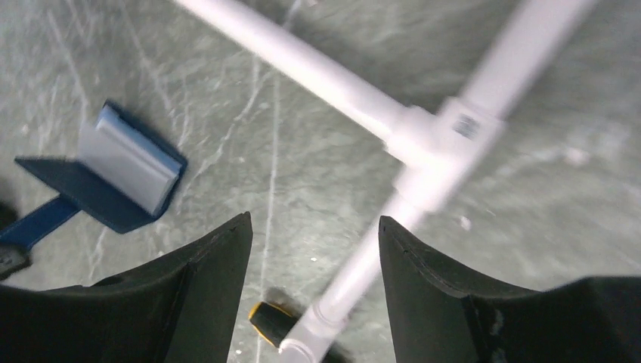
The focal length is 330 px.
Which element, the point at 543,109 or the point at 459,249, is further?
the point at 459,249

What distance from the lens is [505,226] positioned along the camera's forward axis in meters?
0.215

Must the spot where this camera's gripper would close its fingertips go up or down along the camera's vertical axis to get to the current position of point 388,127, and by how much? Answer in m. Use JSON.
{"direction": "up", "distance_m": 0.051}

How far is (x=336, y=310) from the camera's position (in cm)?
25.5

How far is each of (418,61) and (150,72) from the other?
0.248m

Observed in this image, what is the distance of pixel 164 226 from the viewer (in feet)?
1.183

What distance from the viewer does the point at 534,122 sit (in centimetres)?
19.3

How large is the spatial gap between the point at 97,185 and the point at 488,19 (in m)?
0.346

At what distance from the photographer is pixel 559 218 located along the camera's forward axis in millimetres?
201

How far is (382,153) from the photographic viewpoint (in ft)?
0.774

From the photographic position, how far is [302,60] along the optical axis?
0.215 meters

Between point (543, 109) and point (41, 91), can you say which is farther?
point (41, 91)

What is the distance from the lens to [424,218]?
0.775 ft

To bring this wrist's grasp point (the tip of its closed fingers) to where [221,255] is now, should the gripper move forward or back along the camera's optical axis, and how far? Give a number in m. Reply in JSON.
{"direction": "back", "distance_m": 0.044}

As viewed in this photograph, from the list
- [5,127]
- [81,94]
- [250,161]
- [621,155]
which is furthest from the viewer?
[5,127]

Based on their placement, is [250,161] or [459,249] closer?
[459,249]

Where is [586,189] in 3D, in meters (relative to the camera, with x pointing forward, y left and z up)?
(0.191, -0.153, -0.006)

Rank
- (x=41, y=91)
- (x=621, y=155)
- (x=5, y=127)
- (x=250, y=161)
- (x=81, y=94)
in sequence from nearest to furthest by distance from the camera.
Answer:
1. (x=621, y=155)
2. (x=250, y=161)
3. (x=81, y=94)
4. (x=41, y=91)
5. (x=5, y=127)

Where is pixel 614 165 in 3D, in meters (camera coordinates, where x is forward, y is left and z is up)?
(0.182, -0.162, 0.008)

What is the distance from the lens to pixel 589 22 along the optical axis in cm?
17.1

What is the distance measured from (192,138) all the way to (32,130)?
28.0 centimetres

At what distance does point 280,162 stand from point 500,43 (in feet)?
0.576

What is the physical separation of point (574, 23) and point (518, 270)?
0.494 ft

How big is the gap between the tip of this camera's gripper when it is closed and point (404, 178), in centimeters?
8.3

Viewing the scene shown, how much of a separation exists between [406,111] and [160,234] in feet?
1.009

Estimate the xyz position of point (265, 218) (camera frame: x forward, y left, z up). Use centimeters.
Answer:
(29.7, 5.5, -3.5)

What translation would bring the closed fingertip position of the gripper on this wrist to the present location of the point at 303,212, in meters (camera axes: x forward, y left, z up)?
(0.129, 0.014, -0.008)
